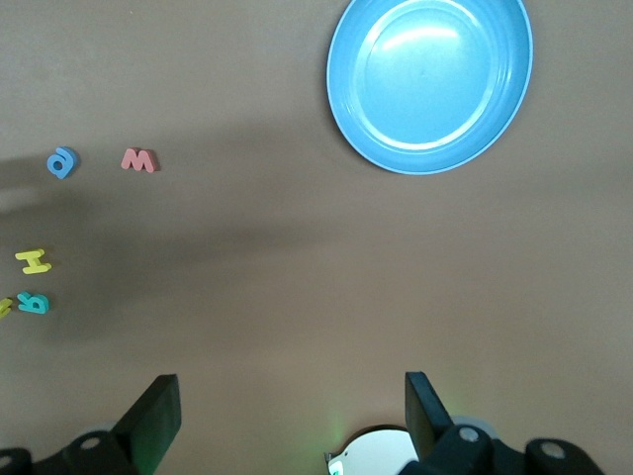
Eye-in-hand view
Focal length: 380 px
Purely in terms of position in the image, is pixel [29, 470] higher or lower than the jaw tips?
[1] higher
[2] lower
[2] lower
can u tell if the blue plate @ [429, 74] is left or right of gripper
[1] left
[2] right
[2] right
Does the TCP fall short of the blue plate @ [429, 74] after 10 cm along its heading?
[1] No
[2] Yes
[2] Yes
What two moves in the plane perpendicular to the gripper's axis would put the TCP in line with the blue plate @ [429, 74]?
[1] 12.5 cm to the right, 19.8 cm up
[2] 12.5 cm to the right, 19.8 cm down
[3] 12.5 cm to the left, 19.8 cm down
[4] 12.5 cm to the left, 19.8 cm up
[1] 12.5 cm to the right, 19.8 cm up
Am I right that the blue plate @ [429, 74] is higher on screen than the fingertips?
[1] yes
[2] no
[1] yes
